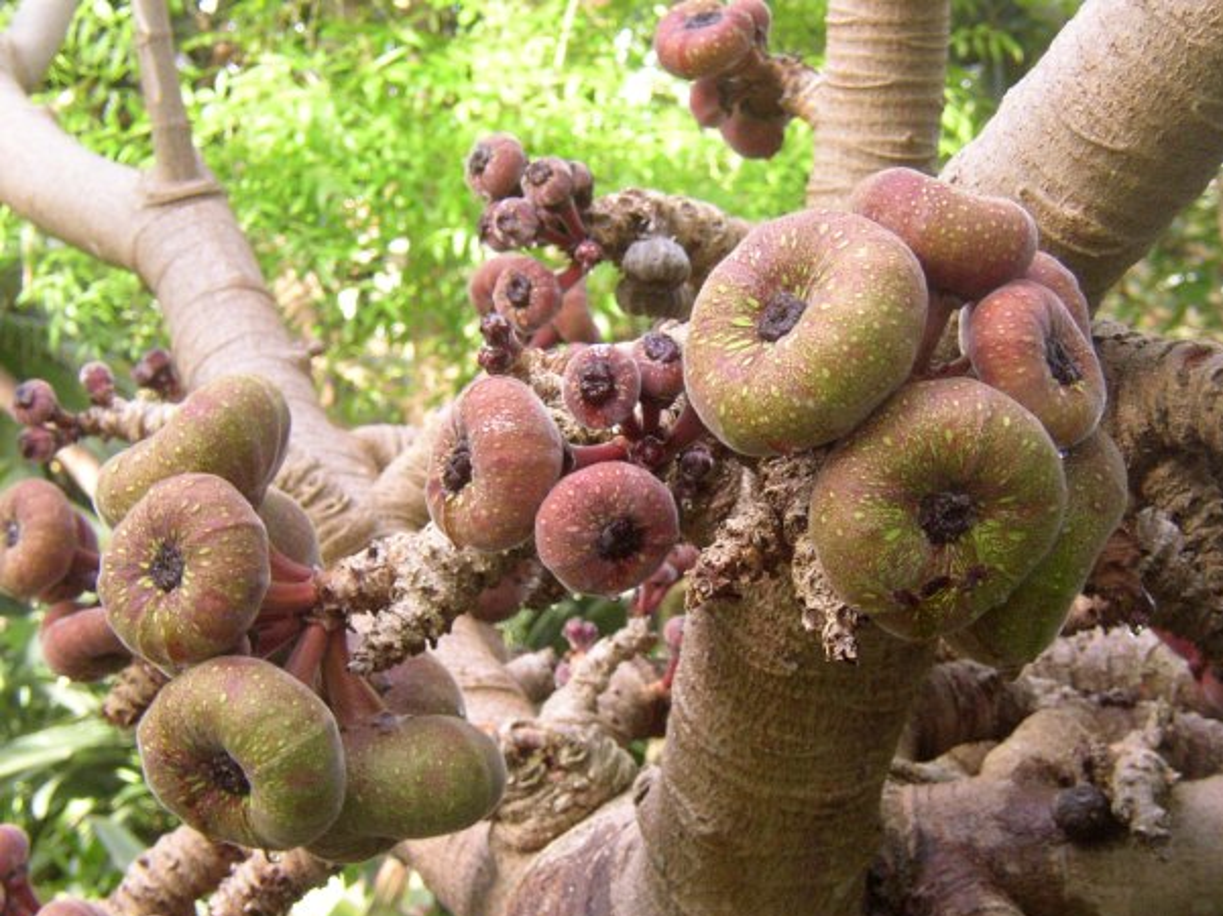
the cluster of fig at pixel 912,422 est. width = 4 in.
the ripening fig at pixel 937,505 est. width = 2 in.
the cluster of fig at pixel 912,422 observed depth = 16 in.
